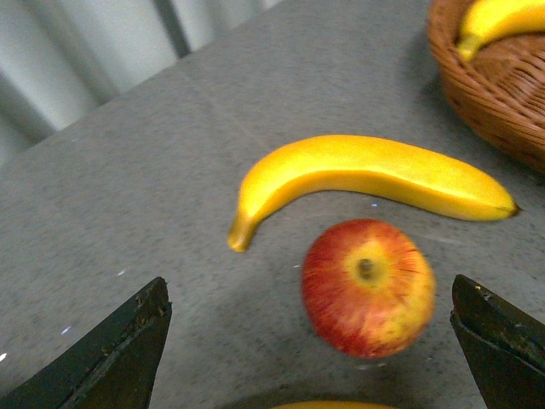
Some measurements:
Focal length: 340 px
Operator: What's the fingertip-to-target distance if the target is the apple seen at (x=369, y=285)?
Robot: 2.9 inches
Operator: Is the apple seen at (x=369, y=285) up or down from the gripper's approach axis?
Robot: down
